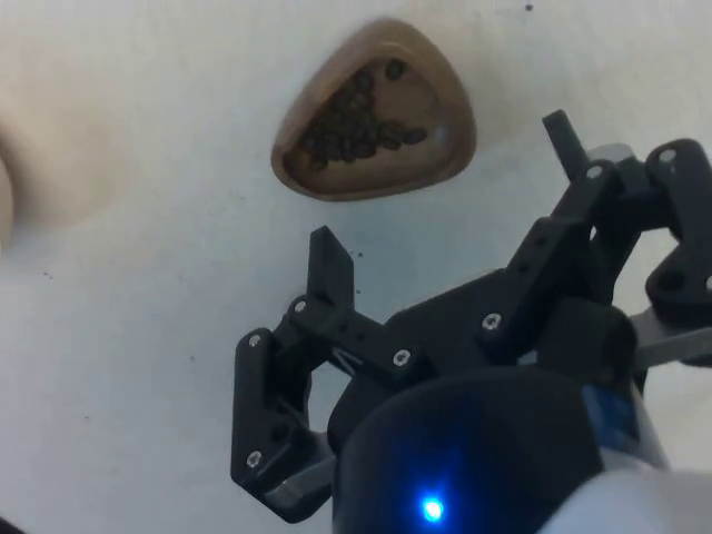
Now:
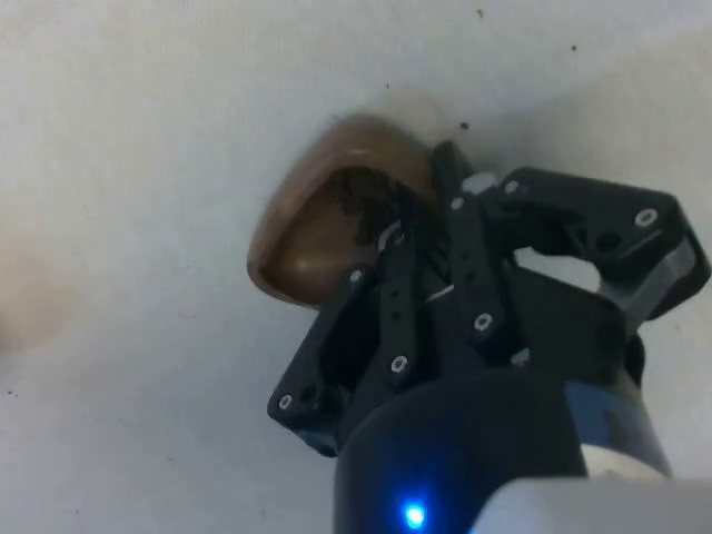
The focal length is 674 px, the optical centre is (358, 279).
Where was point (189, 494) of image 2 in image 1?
[206, 400]
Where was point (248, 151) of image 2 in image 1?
[327, 20]
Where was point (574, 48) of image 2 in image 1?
out of view
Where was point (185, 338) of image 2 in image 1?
[233, 222]
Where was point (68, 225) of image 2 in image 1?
[143, 89]
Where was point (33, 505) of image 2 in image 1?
[47, 407]
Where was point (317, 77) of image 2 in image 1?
out of view
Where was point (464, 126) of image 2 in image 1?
[529, 7]
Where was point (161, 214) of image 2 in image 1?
[234, 82]
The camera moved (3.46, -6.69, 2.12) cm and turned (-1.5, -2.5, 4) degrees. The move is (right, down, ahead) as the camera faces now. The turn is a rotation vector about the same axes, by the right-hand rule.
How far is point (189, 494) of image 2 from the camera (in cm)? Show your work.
In image 1: (206, 400)
Lens distortion: small
Corrected for the turn = (206, 400) rotated by (1.5, 2.5, -4) degrees = (245, 390)
Parallax in y = 390 − 494 = -104 px
Pixels from centre = 390 − 279 = 111 px
Depth = (focal length × move down − pixels from centre × move ahead) ÷ parallax = (674 × (-6.69) − 111 × 2.12) ÷ (-104) = (-4509.06 − 235.32) ÷ (-104) = -4744.38 ÷ (-104) = 45.6 cm
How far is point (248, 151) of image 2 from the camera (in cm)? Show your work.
In image 1: (327, 20)
Lens distortion: small
Corrected for the turn = (327, 20) rotated by (1.5, 2.5, -4) degrees = (337, 2)
Parallax in y = 2 − 151 = -149 px
Pixels from centre = 2 − 279 = -277 px
Depth = (focal length × move down − pixels from centre × move ahead) ÷ parallax = (674 × (-6.69) − (-277) × 2.12) ÷ (-149) = (-4509.06 − (-587.24)) ÷ (-149) = -3921.82 ÷ (-149) = 26.3 cm
